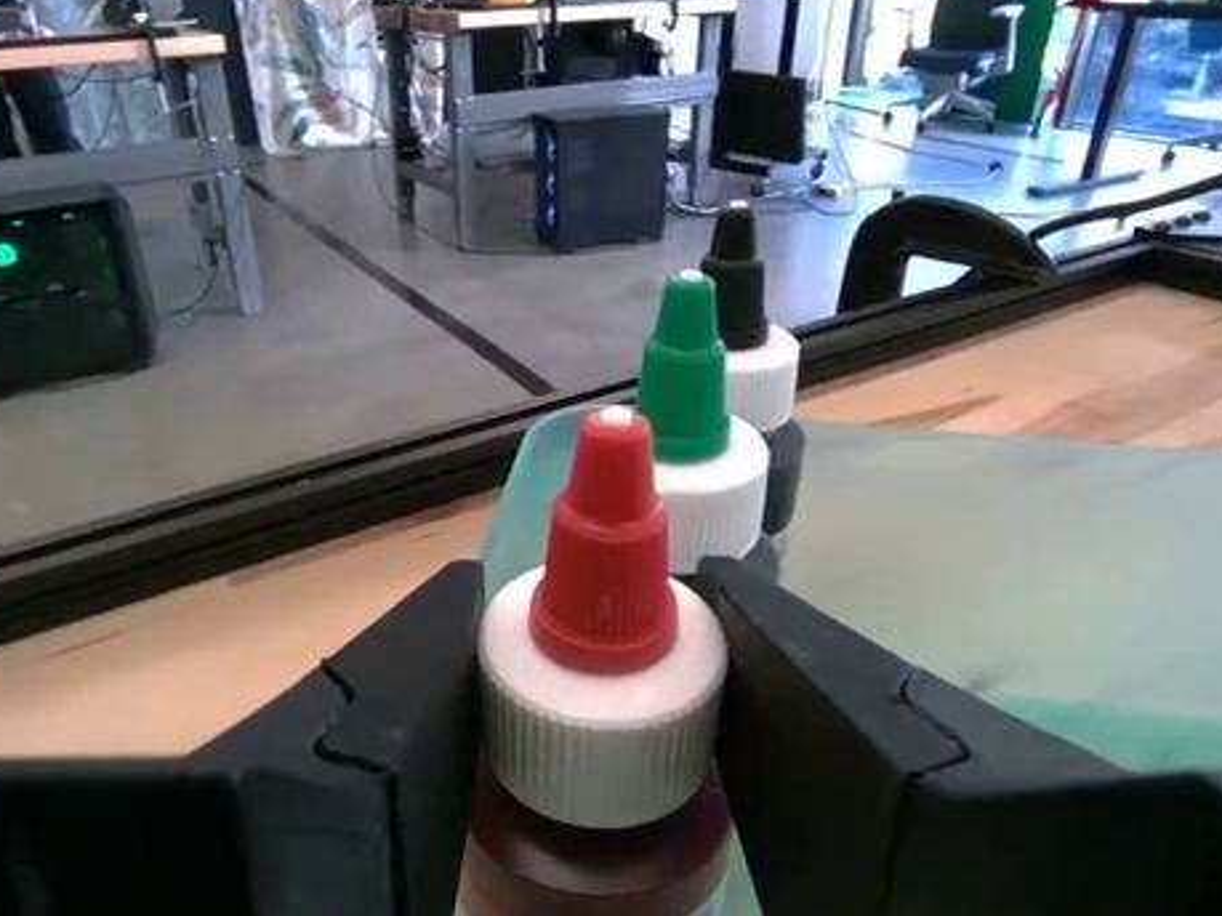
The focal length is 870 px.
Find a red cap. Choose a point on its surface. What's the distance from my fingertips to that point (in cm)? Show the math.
Where the fingertips would meet: pixel (599, 604), depth ~ 11.0 cm
Red cap: pixel (600, 539), depth ~ 7.9 cm
Forward = object depth - fingertip depth = 7.9 - 11.0 = -3.1 cm
Right of the fingertips ~ -0.3 cm
Down from the fingertips ~ -1.1 cm
Distance = sqrt(forward**2 + right**2 + down**2) = sqrt((-3.1)**2 + (-0.3)**2 + (-1.1)**2) = 3.3 cm
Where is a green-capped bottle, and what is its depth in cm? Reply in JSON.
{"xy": [688, 408], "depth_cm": 12.1}
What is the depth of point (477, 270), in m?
3.08
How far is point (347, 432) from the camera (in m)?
2.09
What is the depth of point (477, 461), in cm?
29.7
